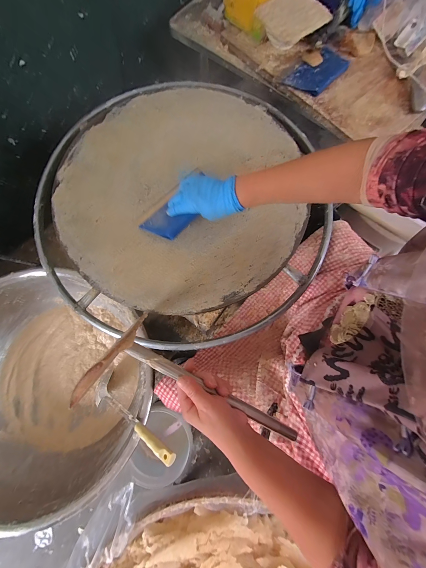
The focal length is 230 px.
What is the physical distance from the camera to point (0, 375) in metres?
0.724

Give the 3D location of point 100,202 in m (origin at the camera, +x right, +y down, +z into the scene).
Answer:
(-0.256, -0.187, 0.525)

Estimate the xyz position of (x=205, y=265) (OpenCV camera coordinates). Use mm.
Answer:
(-16, -39, 487)

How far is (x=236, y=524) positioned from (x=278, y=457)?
343 mm

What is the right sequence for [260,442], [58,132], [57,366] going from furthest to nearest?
[58,132] → [57,366] → [260,442]

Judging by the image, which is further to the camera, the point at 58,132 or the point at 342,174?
the point at 58,132

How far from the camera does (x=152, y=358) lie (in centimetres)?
32.1

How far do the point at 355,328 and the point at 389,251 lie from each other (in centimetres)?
74.2

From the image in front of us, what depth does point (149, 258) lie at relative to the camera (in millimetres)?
492

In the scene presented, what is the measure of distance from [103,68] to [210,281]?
0.944m

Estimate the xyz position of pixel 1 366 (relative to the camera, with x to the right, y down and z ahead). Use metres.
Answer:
(-0.672, 0.261, 0.731)

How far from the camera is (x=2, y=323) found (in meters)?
0.715

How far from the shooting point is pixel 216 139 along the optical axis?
56.1cm

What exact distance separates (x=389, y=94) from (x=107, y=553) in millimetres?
1263

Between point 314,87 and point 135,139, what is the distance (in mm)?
484

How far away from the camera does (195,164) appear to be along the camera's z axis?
54.3 centimetres

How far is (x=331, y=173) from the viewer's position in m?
0.346

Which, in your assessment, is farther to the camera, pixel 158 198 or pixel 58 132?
pixel 58 132

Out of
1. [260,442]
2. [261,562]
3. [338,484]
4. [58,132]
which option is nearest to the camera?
[338,484]

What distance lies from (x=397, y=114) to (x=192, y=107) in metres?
0.530

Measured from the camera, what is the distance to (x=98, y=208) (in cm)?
52.0

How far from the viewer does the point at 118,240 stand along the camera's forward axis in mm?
502

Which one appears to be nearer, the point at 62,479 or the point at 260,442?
the point at 260,442
